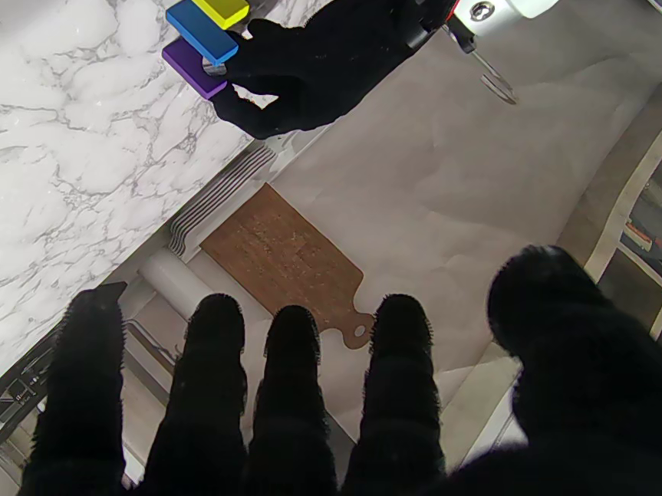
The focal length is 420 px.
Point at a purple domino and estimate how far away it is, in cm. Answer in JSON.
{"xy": [192, 67], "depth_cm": 27.4}
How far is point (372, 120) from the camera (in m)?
0.796
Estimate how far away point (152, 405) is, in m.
0.644
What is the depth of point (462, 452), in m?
0.672
